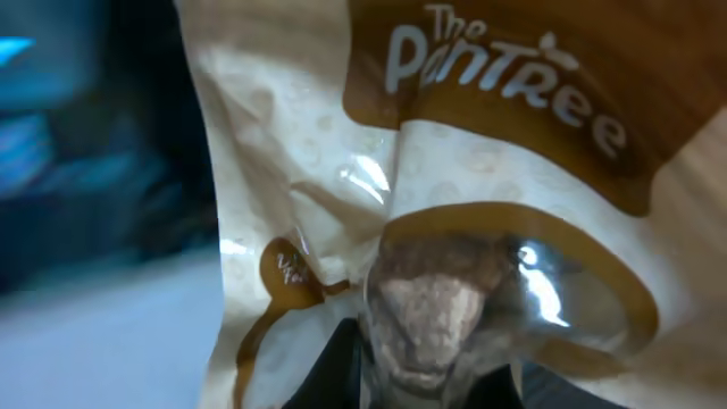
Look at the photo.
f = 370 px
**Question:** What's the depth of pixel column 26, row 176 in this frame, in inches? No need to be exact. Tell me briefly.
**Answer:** 16 inches or so.

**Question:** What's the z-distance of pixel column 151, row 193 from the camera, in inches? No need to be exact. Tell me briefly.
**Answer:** Approximately 18 inches.

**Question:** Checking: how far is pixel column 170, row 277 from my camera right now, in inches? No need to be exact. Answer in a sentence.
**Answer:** Pixel column 170, row 277 sits about 18 inches away.

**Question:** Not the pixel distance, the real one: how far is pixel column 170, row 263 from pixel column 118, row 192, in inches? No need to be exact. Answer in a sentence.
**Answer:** I'd say 4 inches.

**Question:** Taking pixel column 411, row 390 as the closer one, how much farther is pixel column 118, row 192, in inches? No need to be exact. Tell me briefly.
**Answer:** About 15 inches further away.

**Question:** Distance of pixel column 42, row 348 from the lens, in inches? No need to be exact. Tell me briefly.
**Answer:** 15 inches, roughly.

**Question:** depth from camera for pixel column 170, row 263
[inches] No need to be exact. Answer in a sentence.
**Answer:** It's 18 inches away.

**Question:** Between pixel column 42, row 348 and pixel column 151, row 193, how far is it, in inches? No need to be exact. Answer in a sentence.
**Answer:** My estimate is 8 inches.

